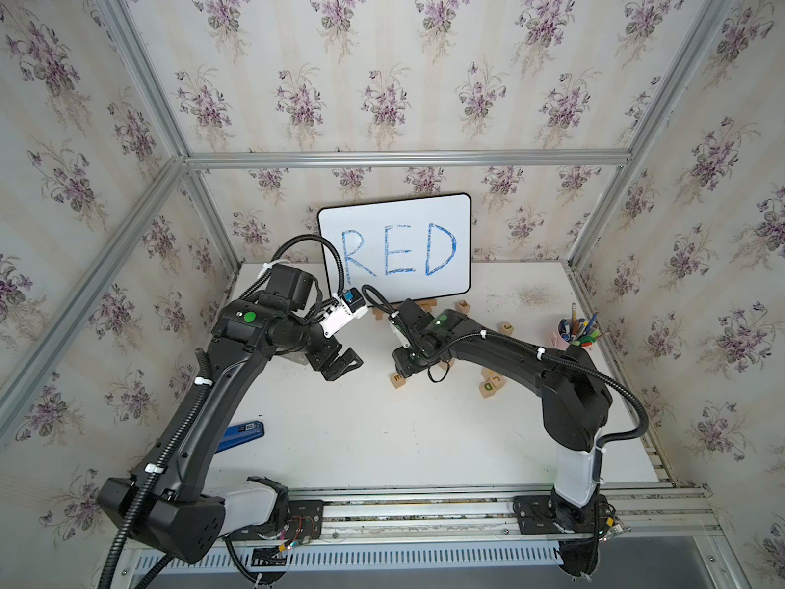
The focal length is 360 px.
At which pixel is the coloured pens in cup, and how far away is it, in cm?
(577, 332), 92.8 cm
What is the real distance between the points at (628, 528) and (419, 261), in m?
0.76
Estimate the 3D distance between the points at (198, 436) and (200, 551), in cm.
14.5
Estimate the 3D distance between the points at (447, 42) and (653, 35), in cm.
44.5
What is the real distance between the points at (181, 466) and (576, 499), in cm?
62.0
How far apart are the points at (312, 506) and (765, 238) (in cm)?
102.6
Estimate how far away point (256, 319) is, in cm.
46.7
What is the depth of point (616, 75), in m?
0.84
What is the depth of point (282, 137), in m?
0.94
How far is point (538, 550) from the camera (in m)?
0.72
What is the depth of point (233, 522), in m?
0.53
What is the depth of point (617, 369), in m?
1.02
